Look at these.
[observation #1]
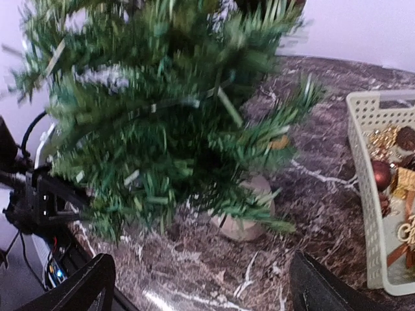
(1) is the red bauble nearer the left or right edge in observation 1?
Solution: right
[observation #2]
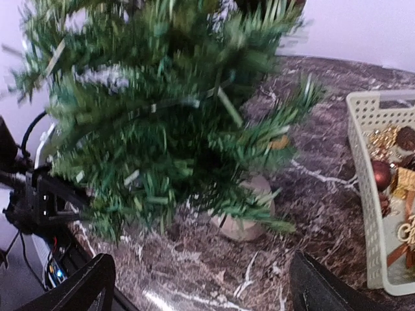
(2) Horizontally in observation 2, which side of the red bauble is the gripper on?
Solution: left
